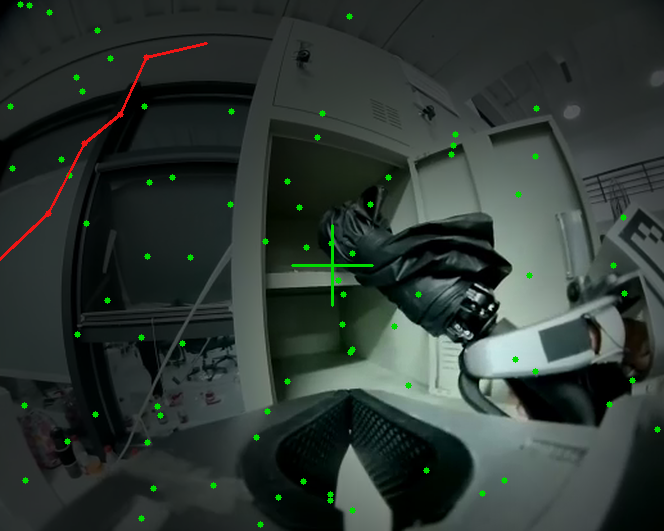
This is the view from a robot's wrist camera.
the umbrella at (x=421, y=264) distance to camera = 0.129 meters
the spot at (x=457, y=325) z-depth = 0.114 meters
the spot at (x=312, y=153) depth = 0.304 meters
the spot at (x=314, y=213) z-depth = 0.595 meters
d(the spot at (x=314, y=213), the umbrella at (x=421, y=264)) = 0.506 meters
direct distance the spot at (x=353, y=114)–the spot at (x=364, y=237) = 0.251 meters
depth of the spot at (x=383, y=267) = 0.155 meters
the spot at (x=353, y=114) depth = 0.289 meters
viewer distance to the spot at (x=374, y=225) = 0.196 meters
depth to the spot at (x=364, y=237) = 0.188 meters
